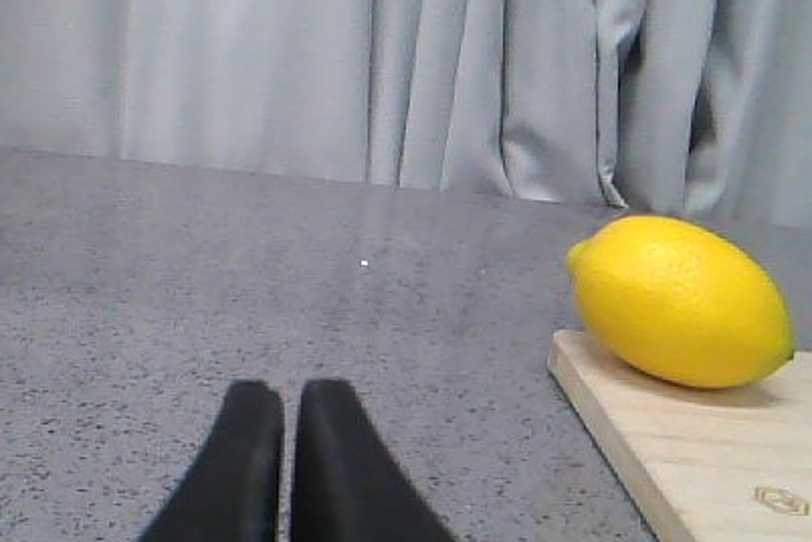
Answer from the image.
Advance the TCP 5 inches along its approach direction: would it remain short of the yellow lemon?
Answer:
Yes
